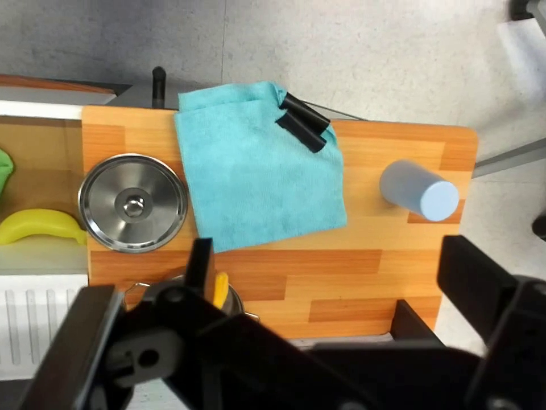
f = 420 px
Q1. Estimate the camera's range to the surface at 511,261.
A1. Roughly 1302 millimeters.

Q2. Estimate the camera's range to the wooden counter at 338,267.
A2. Roughly 486 millimeters.

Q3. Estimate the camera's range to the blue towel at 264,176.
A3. Roughly 424 millimeters.

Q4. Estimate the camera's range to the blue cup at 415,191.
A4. Roughly 408 millimeters.

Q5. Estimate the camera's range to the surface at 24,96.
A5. Roughly 410 millimeters.

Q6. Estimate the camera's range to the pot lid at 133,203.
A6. Roughly 401 millimeters.

